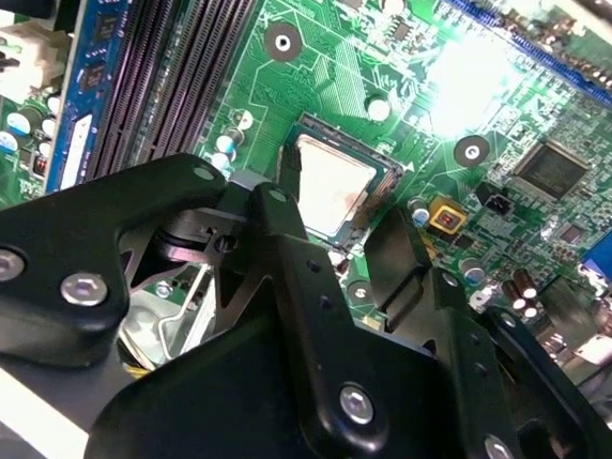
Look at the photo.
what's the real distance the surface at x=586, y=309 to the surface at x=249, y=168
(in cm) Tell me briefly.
Just about 13.8 cm.
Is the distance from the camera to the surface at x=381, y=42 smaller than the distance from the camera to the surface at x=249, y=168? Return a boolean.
True
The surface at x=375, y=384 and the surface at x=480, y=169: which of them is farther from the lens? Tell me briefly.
The surface at x=480, y=169, it's more distant.
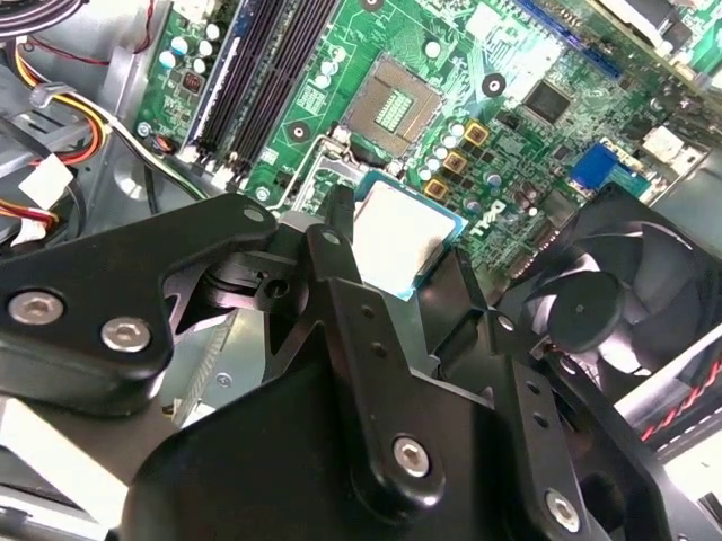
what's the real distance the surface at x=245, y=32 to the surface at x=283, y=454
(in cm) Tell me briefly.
Just about 20.6 cm.
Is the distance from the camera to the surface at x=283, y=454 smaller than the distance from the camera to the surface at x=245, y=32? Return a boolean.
True
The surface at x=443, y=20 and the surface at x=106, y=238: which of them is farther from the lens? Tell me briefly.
The surface at x=443, y=20, it's more distant.
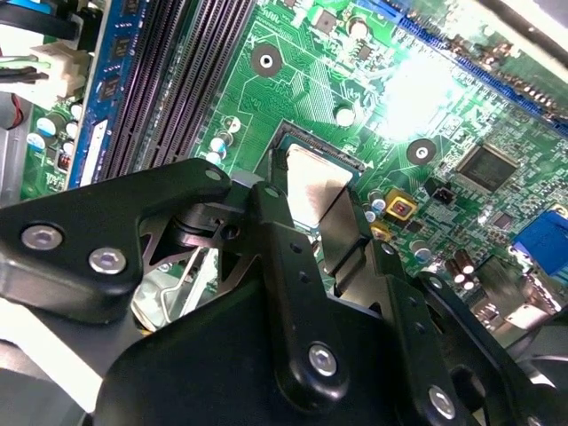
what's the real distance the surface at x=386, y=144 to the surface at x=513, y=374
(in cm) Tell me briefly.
Just about 9.4 cm.
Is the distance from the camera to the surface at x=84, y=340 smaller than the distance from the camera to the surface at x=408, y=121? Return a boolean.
True
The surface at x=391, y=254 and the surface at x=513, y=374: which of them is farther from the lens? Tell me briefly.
The surface at x=391, y=254, it's more distant.
